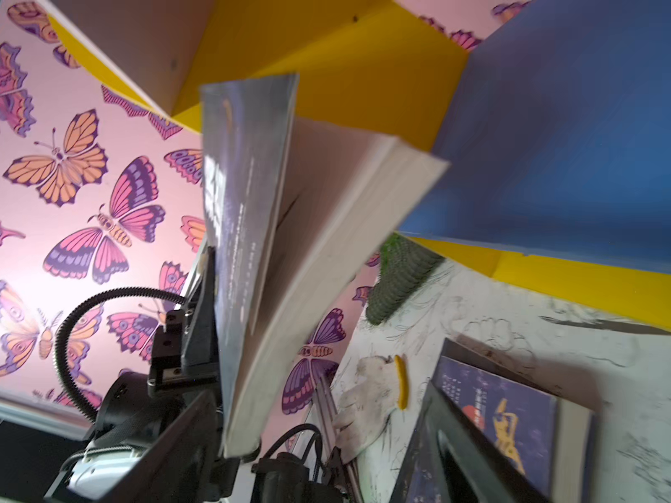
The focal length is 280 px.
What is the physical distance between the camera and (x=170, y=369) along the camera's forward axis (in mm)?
217

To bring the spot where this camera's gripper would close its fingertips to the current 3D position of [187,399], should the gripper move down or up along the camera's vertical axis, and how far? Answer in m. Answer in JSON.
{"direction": "down", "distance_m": 0.062}

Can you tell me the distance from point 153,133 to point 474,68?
63.7 cm

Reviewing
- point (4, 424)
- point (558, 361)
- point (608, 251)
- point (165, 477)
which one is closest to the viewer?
point (165, 477)

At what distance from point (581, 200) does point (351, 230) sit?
0.120 meters

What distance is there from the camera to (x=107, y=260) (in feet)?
2.019

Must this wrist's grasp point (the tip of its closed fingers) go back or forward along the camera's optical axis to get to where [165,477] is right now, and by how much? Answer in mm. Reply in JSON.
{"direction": "back", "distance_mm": 32}

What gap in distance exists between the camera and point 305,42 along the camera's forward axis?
27.4 cm

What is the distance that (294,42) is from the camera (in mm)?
272

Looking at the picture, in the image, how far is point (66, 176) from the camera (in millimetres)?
582

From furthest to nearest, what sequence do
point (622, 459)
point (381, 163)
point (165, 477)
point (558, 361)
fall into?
point (558, 361) → point (622, 459) → point (381, 163) → point (165, 477)

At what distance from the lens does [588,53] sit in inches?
6.57

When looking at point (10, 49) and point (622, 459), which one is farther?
point (10, 49)

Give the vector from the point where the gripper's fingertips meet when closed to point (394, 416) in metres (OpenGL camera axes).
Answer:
(0.093, -0.183, -0.339)

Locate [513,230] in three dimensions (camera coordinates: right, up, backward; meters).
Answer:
(0.104, 0.012, -0.174)

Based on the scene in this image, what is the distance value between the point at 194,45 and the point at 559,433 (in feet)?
1.328

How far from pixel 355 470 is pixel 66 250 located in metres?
0.728

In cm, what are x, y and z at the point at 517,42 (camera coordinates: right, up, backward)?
(14.6, 15.9, -23.4)

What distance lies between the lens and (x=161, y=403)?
0.830ft

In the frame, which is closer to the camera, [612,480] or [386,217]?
[386,217]

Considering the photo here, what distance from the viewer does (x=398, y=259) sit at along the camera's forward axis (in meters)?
0.525

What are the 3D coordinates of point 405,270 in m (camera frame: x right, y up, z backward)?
(0.115, -0.029, -0.483)

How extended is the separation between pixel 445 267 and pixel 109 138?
72.8 centimetres

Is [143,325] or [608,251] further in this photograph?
[143,325]

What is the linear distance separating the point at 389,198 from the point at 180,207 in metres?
0.656

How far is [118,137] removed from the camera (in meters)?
0.592

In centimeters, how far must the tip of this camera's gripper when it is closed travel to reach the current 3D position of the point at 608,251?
13.4
